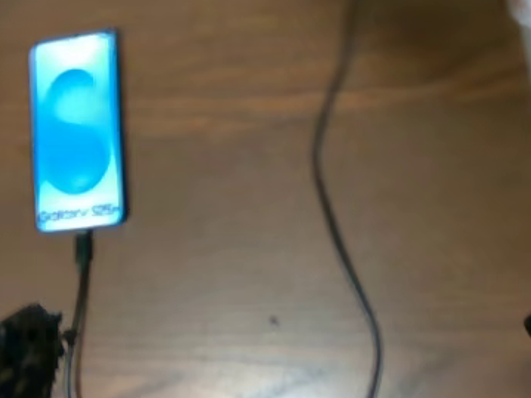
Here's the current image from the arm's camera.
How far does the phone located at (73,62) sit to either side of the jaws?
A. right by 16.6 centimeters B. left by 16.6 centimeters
B
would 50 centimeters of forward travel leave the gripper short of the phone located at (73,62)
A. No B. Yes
A
